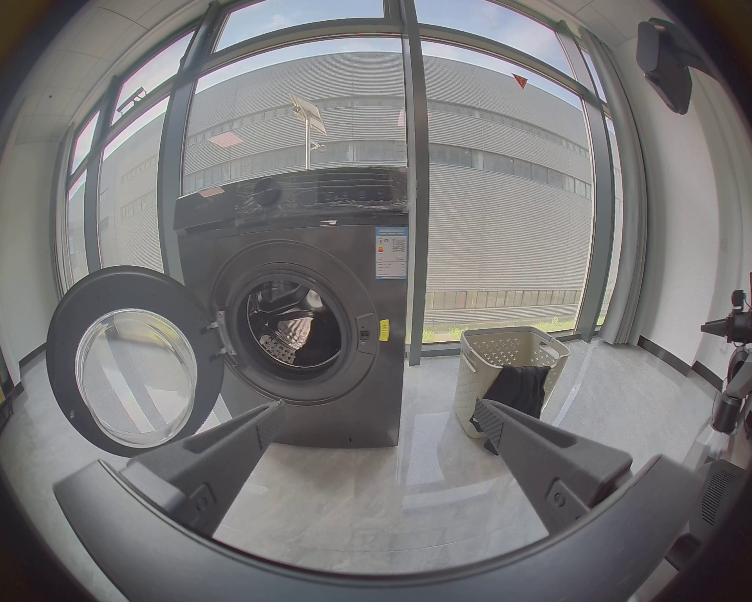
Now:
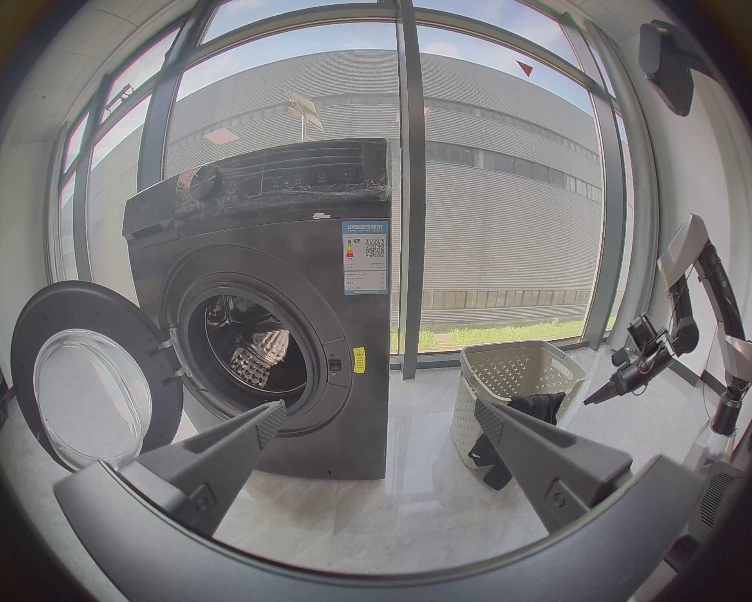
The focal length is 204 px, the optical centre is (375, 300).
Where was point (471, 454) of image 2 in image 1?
[472, 419]
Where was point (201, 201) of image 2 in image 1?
[264, 206]
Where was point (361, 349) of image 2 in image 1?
[386, 321]
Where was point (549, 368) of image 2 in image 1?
[538, 350]
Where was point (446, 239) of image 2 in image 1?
[447, 239]
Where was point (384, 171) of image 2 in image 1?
[406, 192]
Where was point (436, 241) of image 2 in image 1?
[438, 241]
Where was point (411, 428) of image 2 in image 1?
[418, 405]
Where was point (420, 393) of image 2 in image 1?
[425, 377]
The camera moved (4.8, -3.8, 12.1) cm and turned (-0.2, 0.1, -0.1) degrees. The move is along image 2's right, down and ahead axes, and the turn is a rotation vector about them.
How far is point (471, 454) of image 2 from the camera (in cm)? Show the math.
In image 1: (472, 419)
Lens distortion: too large to triangulate
Depth by eye ~ 44.8 cm
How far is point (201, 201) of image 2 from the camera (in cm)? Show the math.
In image 1: (264, 206)
Lens distortion: too large to triangulate
Depth by eye ~ 25.0 cm
